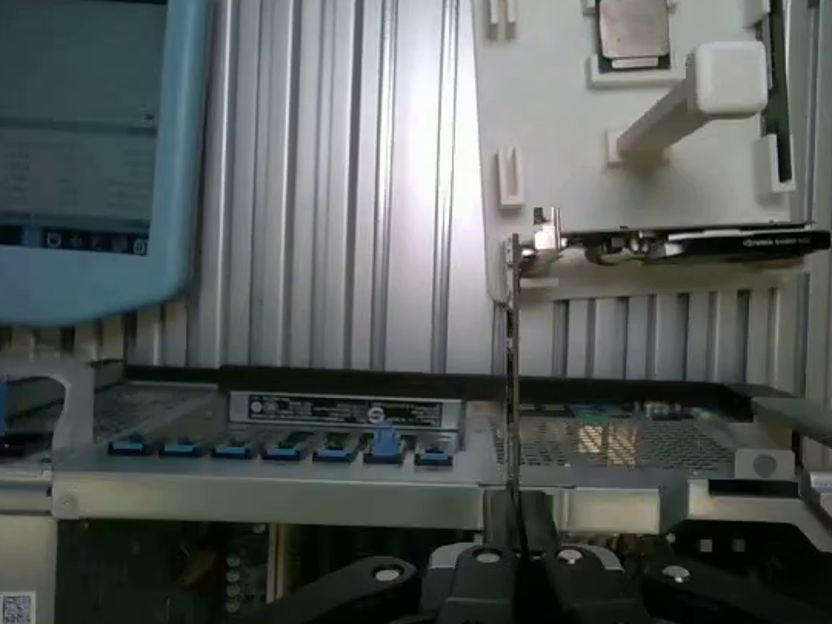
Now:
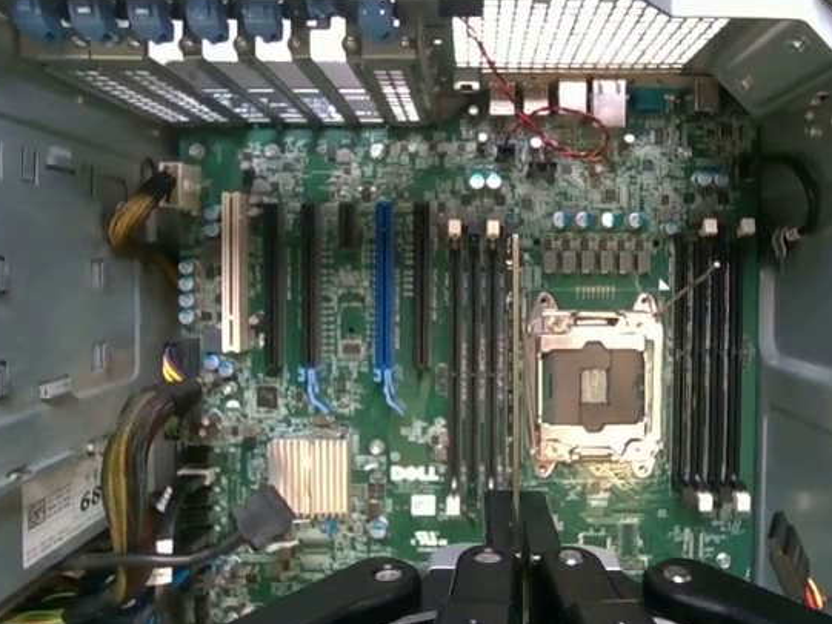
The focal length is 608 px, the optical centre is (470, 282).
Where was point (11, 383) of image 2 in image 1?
out of view
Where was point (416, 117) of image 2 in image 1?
hidden
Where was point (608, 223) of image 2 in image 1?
hidden
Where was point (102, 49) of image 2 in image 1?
hidden
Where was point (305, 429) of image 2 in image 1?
out of view
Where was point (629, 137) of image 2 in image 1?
hidden
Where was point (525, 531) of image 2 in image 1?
on the gripper
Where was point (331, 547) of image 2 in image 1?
out of view
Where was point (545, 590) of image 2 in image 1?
on the gripper
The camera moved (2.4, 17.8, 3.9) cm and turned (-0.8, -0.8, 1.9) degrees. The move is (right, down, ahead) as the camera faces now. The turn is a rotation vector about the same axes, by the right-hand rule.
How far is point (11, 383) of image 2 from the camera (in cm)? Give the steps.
In image 1: out of view, so can't triangulate
Depth ≈ 22.7 cm
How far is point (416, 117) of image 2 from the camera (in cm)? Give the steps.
In image 1: hidden, so can't triangulate
Depth ≈ 32.1 cm
